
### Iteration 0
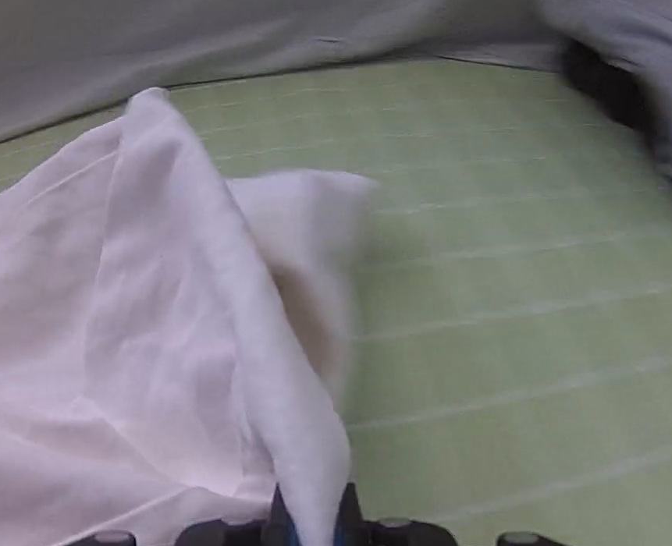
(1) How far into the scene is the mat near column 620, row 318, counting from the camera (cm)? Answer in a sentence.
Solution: Measured from the camera, the mat near column 620, row 318 is 27.4 cm away.
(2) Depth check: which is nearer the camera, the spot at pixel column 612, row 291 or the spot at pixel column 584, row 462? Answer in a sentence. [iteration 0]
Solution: Between the spot at pixel column 612, row 291 and the spot at pixel column 584, row 462, the one that comes first in depth is the spot at pixel column 584, row 462.
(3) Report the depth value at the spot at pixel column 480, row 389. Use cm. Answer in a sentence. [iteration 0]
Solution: From the lens, the spot at pixel column 480, row 389 is about 24.5 cm away.

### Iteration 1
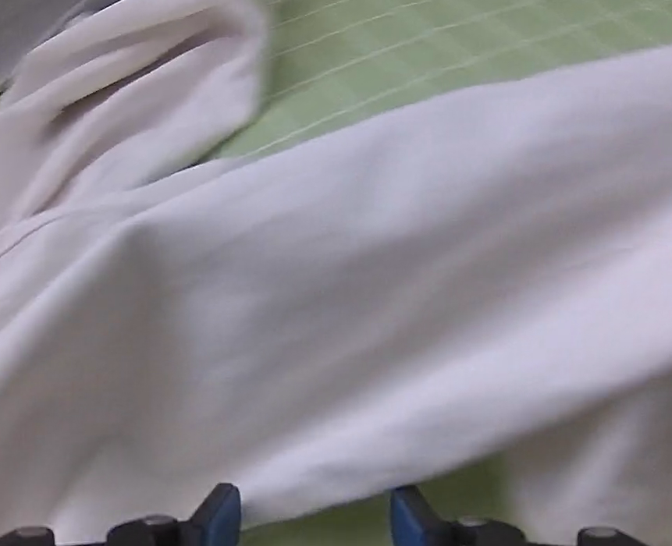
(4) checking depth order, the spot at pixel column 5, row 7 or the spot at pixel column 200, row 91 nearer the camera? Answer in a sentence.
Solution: In the depth comparison of the spot at pixel column 5, row 7 and the spot at pixel column 200, row 91, the closer one is the spot at pixel column 200, row 91.
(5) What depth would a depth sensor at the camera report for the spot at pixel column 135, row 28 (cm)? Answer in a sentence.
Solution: The scene depth at the spot at pixel column 135, row 28 is 36.1 cm.
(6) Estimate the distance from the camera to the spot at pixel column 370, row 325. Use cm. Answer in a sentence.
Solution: In camera coordinates, the spot at pixel column 370, row 325 has a depth of 14.8 cm.
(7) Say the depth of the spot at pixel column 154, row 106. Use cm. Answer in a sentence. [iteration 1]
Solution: Measured from the camera, the spot at pixel column 154, row 106 is 34.4 cm away.
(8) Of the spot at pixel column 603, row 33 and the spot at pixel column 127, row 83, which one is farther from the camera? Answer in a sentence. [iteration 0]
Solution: Between the spot at pixel column 127, row 83 and the spot at pixel column 603, row 33, the greater distance from the camera belongs to the spot at pixel column 127, row 83.
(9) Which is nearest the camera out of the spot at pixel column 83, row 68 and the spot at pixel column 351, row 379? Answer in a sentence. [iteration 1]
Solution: Comparing the spot at pixel column 83, row 68 and the spot at pixel column 351, row 379, the smaller distance from the camera belongs to the spot at pixel column 351, row 379.
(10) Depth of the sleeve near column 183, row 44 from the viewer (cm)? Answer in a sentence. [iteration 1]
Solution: Seen from the camera, the sleeve near column 183, row 44 lies at a depth of 37.7 cm.
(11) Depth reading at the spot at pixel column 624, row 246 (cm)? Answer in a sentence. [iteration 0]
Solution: The range from the camera to the spot at pixel column 624, row 246 is 31.8 cm.
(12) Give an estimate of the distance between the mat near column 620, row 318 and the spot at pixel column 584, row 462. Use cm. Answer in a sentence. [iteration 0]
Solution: The mat near column 620, row 318 and the spot at pixel column 584, row 462 are 9.4 cm apart.
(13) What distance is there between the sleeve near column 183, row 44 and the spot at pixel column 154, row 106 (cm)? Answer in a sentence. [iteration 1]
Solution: The vector from the sleeve near column 183, row 44 to the spot at pixel column 154, row 106 has a length of 6.5 cm.
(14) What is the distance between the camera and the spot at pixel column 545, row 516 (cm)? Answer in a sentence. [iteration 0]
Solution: The distance between the lens and the spot at pixel column 545, row 516 is 19.7 cm.
